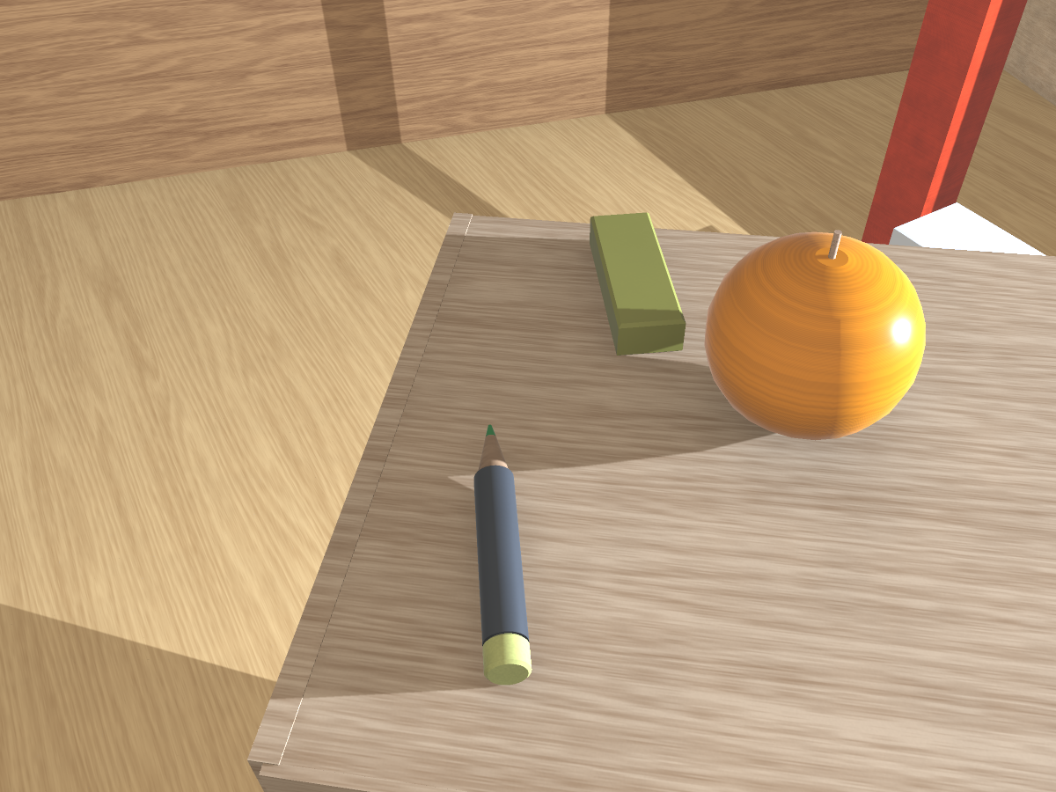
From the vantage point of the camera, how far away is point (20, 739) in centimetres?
179.8

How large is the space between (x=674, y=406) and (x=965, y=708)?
147mm

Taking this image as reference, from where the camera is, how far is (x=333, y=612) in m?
0.301

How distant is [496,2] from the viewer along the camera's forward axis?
3155 millimetres

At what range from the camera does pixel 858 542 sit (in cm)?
31.6

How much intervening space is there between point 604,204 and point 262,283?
1144 mm

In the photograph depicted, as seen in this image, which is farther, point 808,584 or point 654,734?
point 808,584

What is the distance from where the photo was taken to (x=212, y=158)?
10.765ft

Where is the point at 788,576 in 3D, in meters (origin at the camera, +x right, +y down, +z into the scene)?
(0.087, 0.060, 0.307)

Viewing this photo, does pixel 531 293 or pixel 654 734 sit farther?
pixel 531 293

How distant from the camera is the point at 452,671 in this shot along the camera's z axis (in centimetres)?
28.5

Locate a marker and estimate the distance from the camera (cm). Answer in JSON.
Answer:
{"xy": [500, 569], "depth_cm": 29.4}

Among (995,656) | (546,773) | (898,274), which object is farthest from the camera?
(898,274)

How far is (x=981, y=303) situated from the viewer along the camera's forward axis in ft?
1.335

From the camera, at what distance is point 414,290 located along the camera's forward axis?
109.73 inches

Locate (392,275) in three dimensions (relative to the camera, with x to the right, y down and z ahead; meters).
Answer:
(-0.419, -0.373, 2.846)

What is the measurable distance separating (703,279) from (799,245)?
102mm

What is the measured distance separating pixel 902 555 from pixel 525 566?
0.418 feet
